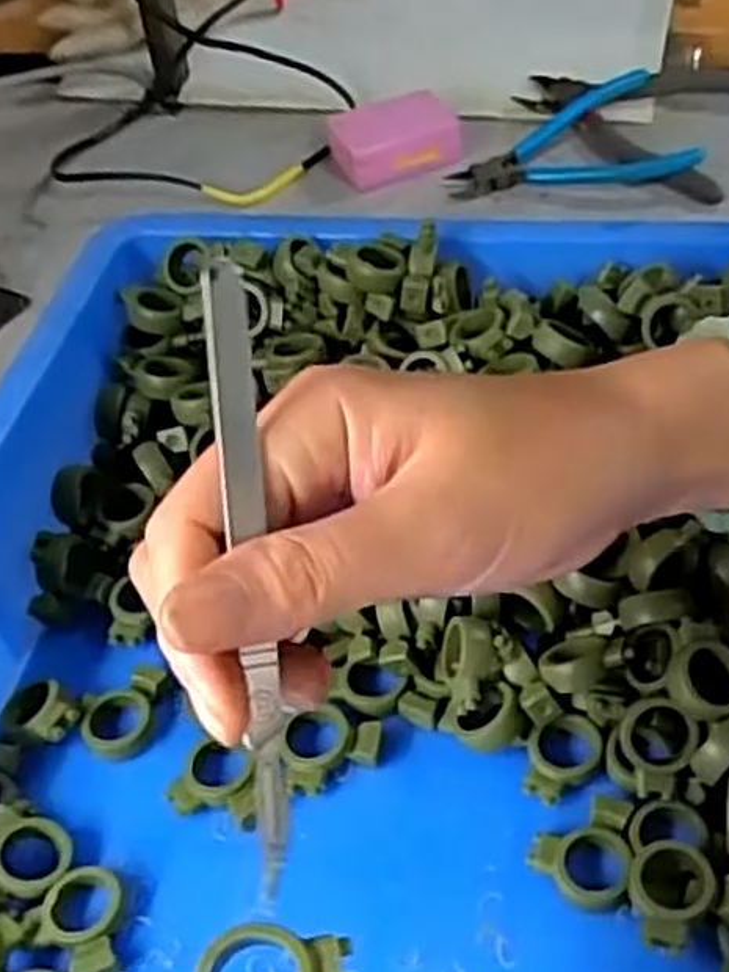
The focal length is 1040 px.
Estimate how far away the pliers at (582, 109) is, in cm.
65.3
